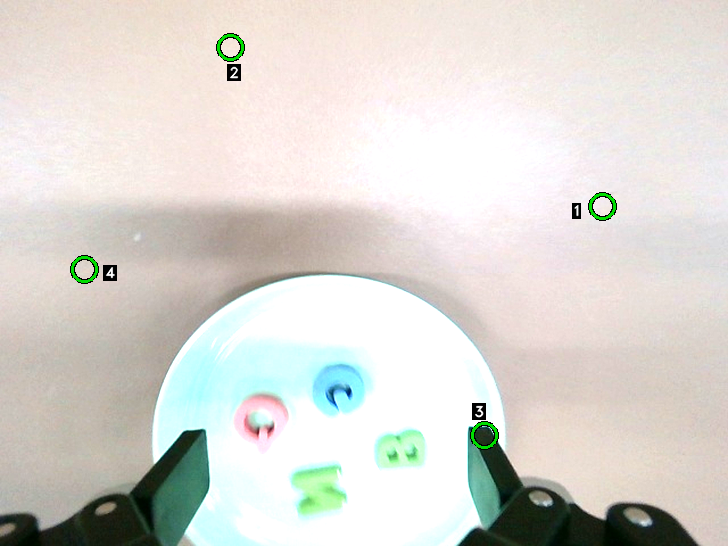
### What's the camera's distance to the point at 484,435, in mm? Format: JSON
{"estimate_mm": 137}

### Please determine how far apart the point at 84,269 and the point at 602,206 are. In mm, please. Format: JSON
{"estimate_mm": 302}

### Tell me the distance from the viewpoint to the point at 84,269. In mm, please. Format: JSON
{"estimate_mm": 251}

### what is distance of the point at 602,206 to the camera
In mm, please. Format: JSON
{"estimate_mm": 255}

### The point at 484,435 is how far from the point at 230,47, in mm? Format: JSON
{"estimate_mm": 227}

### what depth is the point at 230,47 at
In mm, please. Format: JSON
{"estimate_mm": 235}

